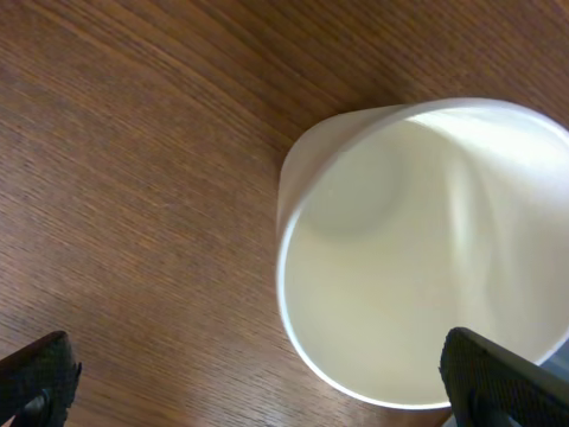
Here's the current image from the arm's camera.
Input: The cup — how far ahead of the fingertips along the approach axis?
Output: 0.033 m.
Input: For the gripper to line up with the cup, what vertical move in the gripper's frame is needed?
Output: Up 0.018 m.
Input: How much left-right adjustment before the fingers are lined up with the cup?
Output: Right 0.076 m.
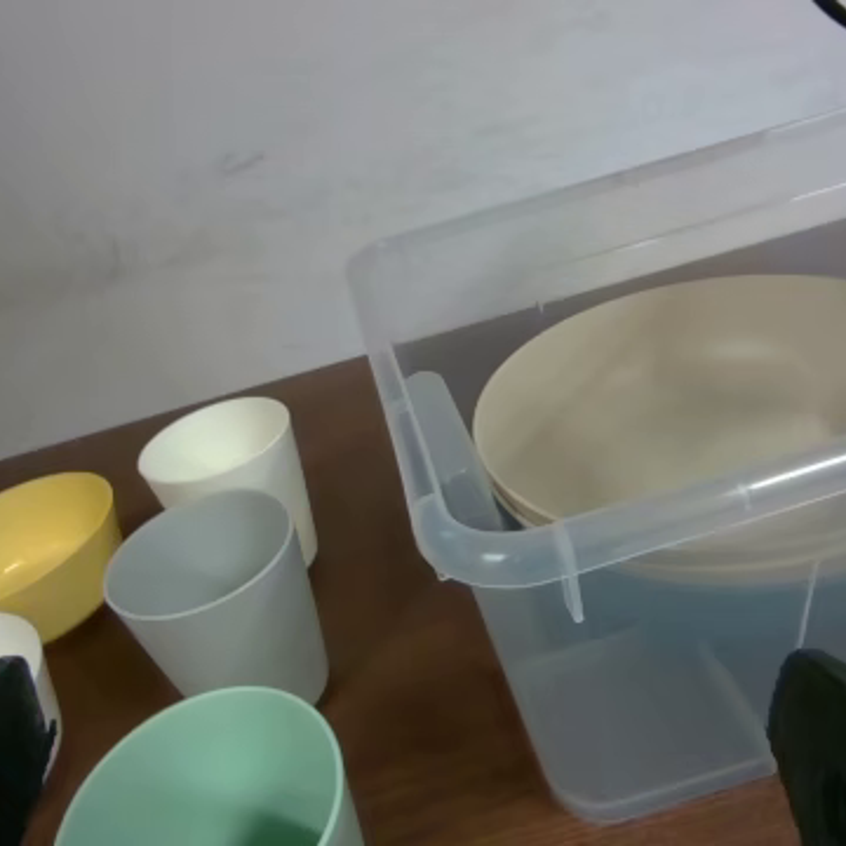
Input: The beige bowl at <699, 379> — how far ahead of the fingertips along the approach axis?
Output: 0.295 m.
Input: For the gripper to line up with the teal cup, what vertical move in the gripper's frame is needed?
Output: Down 0.127 m.
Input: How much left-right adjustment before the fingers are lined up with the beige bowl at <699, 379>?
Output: Right 0.146 m.
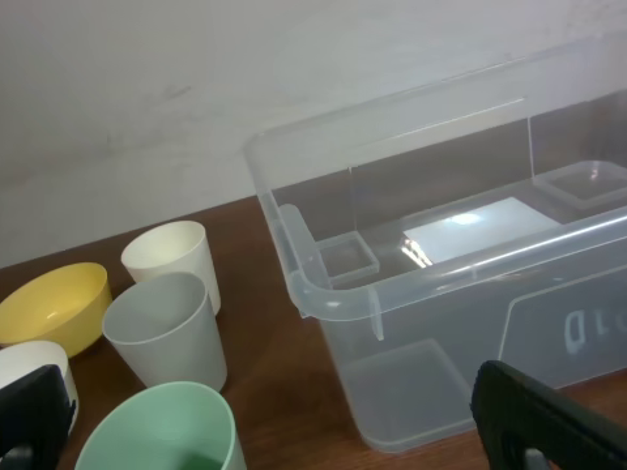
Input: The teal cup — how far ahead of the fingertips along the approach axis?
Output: 0.091 m.
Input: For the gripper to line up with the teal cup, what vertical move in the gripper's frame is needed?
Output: Down 0.127 m.
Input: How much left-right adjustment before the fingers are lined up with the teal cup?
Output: Left 0.059 m.
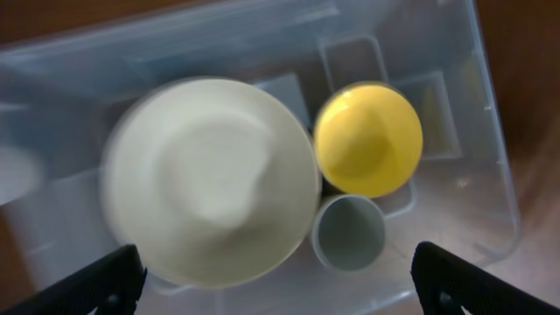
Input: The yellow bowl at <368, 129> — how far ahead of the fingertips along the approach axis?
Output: 0.249 m.
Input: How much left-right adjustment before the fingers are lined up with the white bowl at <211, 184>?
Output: Left 0.078 m.
